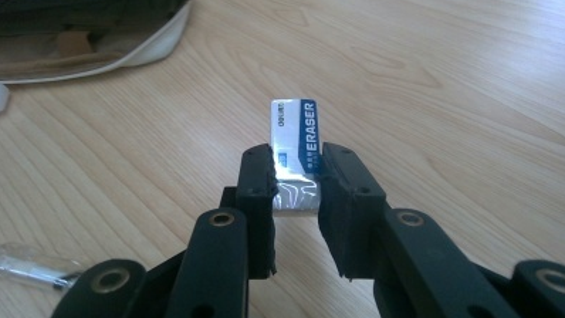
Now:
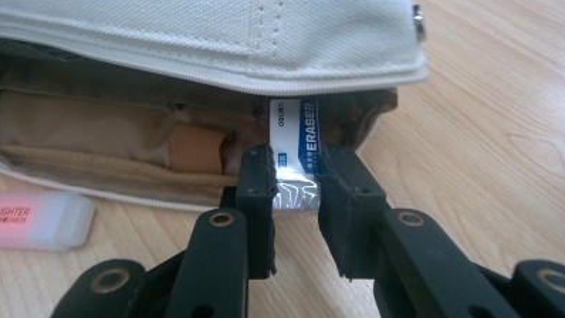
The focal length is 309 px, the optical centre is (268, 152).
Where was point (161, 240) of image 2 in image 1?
[57, 102]
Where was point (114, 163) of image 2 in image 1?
[20, 64]
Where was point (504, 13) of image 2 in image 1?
out of view
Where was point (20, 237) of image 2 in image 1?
out of view
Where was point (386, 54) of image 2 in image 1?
out of view
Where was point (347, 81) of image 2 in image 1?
out of view
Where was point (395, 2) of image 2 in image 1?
out of view
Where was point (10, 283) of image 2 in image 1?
out of view
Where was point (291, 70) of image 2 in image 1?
out of view
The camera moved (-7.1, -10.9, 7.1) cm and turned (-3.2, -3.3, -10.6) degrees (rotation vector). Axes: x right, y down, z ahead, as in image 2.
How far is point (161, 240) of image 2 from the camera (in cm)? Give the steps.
Same point in image 1: (57, 102)
Lens distortion: small
Corrected for the turn = (57, 102) rotated by (3.2, 3.3, 10.6) degrees = (93, 51)
Shift in y = 51 − 240 = -189 px
Pixels from centre = 51 − 152 = -101 px
Depth = (focal length × move down − pixels from centre × move ahead) ÷ shift = (309 × (-10.9) − (-101) × 7.1) ÷ (-189) = (-3368.1 − (-717.1)) ÷ (-189) = -2651 ÷ (-189) = 14.0 cm
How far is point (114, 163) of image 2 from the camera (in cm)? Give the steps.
Same point in image 1: (20, 64)
Lens distortion: small
Corrected for the turn = (20, 64) rotated by (3.2, 3.3, 10.6) degrees = (64, 7)
Shift in y = 7 − 163 = -156 px
Pixels from centre = 7 − 152 = -145 px
Depth = (focal length × move down − pixels from centre × move ahead) ÷ shift = (309 × (-10.9) − (-145) × 7.1) ÷ (-156) = (-3368.1 − (-1029.5)) ÷ (-156) = -2338.6 ÷ (-156) = 15.0 cm
